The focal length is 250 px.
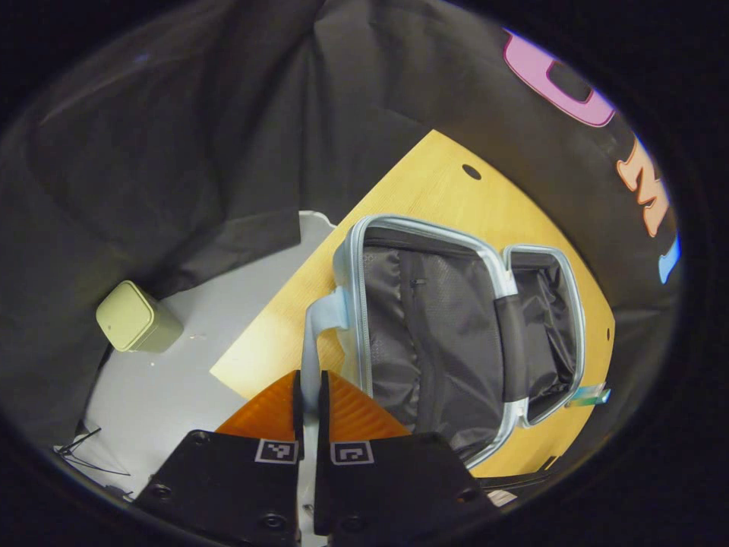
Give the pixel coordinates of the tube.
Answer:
(587,394)

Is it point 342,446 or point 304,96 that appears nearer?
point 342,446

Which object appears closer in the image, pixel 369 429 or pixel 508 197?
pixel 369 429

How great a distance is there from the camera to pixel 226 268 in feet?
2.722

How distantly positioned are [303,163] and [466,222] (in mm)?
692

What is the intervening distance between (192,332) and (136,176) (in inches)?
26.66

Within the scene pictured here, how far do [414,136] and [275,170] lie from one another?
46.3cm

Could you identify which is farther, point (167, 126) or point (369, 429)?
point (167, 126)

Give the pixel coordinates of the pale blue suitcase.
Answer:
(355, 304)

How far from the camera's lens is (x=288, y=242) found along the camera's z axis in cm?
101.1

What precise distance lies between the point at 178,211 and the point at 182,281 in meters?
0.371

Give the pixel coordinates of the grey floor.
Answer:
(165,395)

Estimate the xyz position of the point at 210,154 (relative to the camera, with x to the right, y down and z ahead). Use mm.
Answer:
(-357, -341, 440)

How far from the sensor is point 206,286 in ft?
2.641

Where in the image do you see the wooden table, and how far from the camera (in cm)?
(439, 182), 41.8 cm

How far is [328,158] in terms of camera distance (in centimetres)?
81.2

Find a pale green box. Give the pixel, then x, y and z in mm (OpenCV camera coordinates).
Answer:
(135, 318), at (-627, 144, 441)

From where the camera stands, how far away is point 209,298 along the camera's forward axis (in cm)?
79.5

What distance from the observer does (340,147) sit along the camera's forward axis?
74.7cm

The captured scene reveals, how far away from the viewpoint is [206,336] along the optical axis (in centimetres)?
73.4

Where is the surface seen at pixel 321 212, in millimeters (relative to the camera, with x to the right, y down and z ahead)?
(-199, -337, 1127)

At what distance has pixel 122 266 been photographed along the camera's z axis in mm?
404
